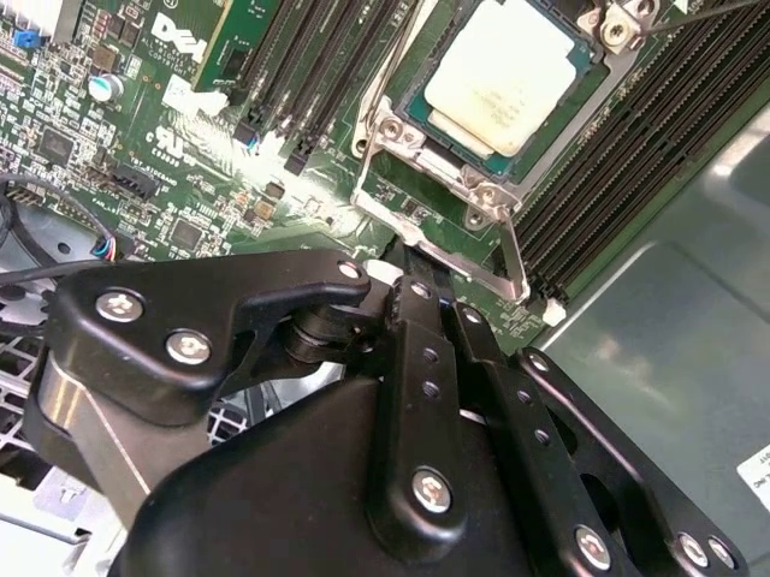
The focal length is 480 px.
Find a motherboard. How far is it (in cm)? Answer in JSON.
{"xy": [509, 135], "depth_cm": 17.6}
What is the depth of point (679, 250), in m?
0.18
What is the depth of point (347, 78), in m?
0.17
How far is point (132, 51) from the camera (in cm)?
17.1
